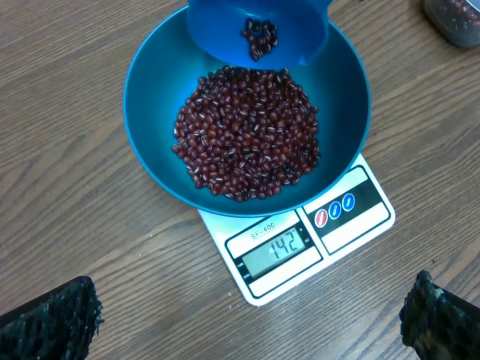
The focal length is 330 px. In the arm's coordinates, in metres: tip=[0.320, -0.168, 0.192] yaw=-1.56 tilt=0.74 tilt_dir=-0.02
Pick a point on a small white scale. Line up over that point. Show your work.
Small white scale: pixel (277, 248)
Where the gripper would land: (248, 281)
Error right in the image ~ 0.024 m
Error up in the image ~ 0.027 m
Image right, in the arm's axes = (cos(yaw), sin(yaw)) = (cos(-1.56), sin(-1.56)) = (0.011, -1.000)
Image up, in the arm's axes = (-sin(yaw), cos(yaw)) = (1.000, 0.011)
Move = error right * image right + error up * image up = 0.024 * (0.011, -1.000) + 0.027 * (1.000, 0.011) = (0.027, -0.024) m
Target = tip + move = (0.320, -0.168) + (0.027, -0.024) = (0.347, -0.192) m
Length of the move = sqrt(0.027**2 + (-0.024)**2) = 0.036 m
Lined up before moving (within 0.02 m)? 0.036 >= 0.02, so no
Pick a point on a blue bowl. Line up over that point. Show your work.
Blue bowl: pixel (170, 61)
Where the gripper would land: (248, 281)
Error right in the image ~ -0.064 m
Error up in the image ~ 0.167 m
Image right, in the arm's axes = (cos(yaw), sin(yaw)) = (cos(-1.56), sin(-1.56)) = (0.011, -1.000)
Image up, in the arm's axes = (-sin(yaw), cos(yaw)) = (1.000, 0.011)
Move = error right * image right + error up * image up = -0.064 * (0.011, -1.000) + 0.167 * (1.000, 0.011) = (0.166, 0.066) m
Target = tip + move = (0.320, -0.168) + (0.166, 0.066) = (0.486, -0.102) m
Length of the move = sqrt(0.166**2 + 0.066**2) = 0.179 m
Lined up before moving (within 0.02 m)? 0.179 >= 0.02, so no
